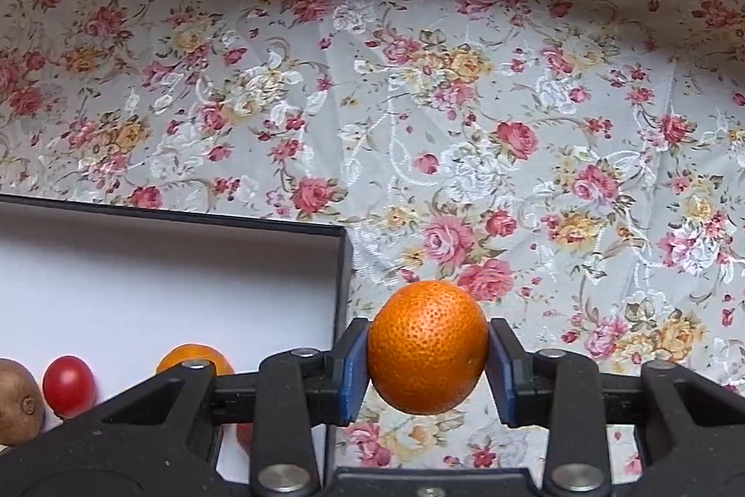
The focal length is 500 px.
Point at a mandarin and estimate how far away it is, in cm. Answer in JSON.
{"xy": [426, 347], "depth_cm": 12.8}
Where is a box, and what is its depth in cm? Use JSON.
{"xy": [342, 285], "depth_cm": 21.7}
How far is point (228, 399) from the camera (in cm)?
9.1
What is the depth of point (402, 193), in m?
0.275
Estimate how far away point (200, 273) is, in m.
0.248
